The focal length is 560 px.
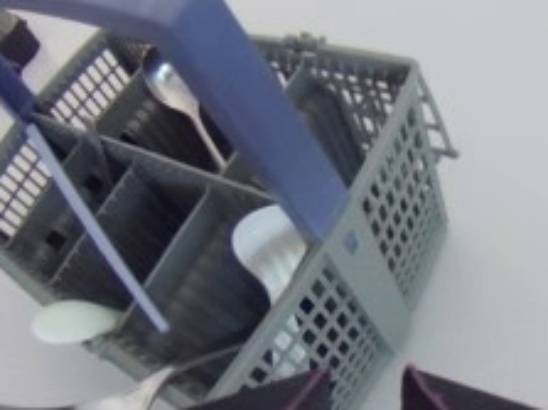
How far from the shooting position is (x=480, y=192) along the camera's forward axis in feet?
0.968

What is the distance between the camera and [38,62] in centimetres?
62.4

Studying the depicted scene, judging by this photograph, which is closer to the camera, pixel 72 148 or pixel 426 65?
pixel 72 148

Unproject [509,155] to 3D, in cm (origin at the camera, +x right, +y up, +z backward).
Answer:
(13.5, 3.0, -30.1)

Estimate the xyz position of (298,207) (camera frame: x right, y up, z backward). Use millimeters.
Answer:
(7, -1, -167)

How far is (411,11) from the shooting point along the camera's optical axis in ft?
1.333

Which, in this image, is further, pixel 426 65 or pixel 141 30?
pixel 426 65

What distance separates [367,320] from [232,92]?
11.7 cm

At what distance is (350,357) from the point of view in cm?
22.1

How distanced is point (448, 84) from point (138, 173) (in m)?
0.206

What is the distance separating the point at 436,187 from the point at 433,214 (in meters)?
0.014

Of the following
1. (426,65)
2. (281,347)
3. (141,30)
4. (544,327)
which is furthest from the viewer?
(426,65)

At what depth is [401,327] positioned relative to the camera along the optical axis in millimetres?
253

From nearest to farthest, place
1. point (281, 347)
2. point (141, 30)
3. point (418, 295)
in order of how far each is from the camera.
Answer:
point (141, 30) → point (281, 347) → point (418, 295)

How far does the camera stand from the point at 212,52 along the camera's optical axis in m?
0.130

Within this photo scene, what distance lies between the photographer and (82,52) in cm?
32.5

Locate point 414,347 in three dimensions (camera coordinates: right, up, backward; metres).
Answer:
(0.068, -0.070, -0.262)

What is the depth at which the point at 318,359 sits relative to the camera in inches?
7.87

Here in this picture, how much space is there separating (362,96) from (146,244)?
13.2 centimetres

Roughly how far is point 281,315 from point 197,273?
8.0 cm

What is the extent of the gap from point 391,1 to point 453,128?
0.501 ft

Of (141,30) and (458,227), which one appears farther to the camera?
(458,227)

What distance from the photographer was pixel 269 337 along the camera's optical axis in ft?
0.559
